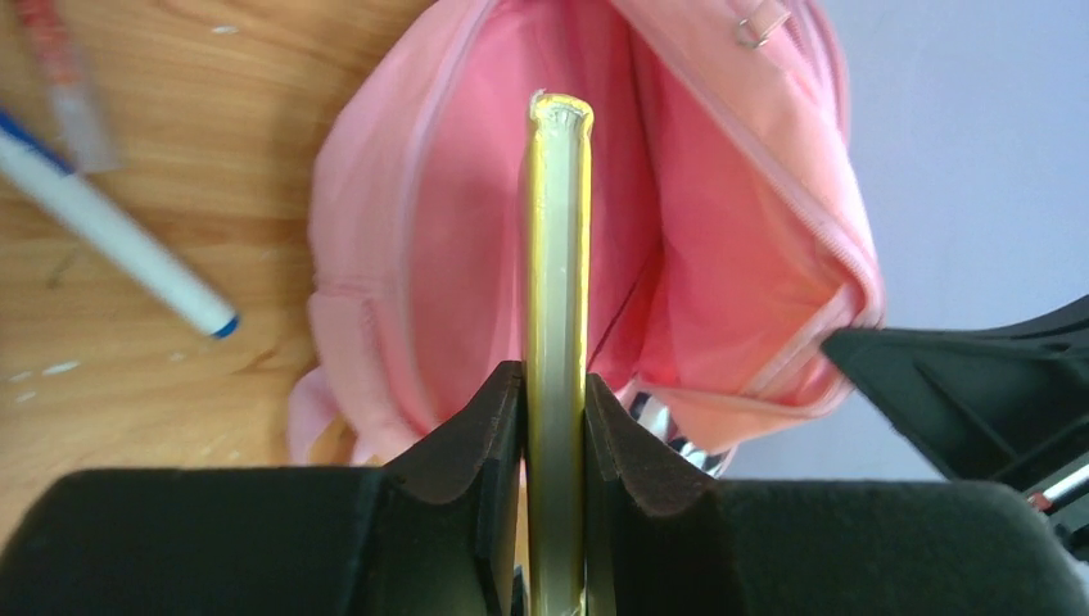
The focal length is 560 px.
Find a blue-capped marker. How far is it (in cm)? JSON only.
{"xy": [43, 176], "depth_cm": 18.3}
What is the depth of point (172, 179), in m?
0.226
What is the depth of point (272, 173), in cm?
26.2
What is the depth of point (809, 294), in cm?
26.3
